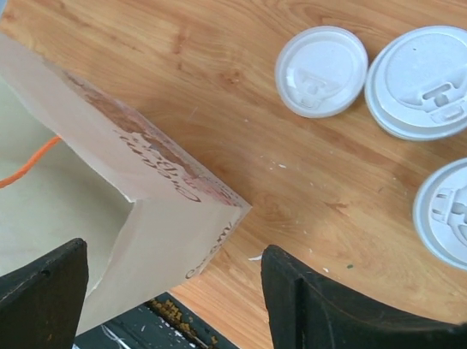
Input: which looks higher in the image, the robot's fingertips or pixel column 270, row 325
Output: In the image, the robot's fingertips appear higher than pixel column 270, row 325.
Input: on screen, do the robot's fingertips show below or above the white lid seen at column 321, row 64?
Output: In the shot, the robot's fingertips are below the white lid seen at column 321, row 64.
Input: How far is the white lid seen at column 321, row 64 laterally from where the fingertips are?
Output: Estimate: 146 mm right.
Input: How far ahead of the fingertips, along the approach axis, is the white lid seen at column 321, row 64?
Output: Estimated 279 mm.
